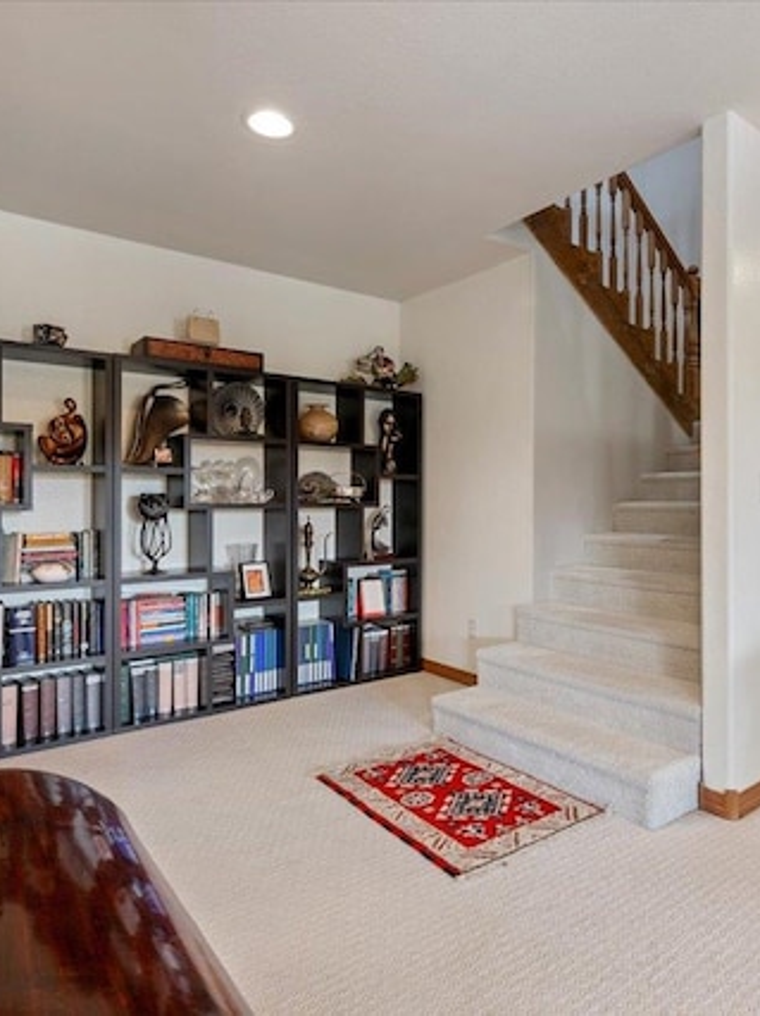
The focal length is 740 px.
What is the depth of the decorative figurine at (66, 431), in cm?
337.5
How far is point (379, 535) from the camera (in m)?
4.68
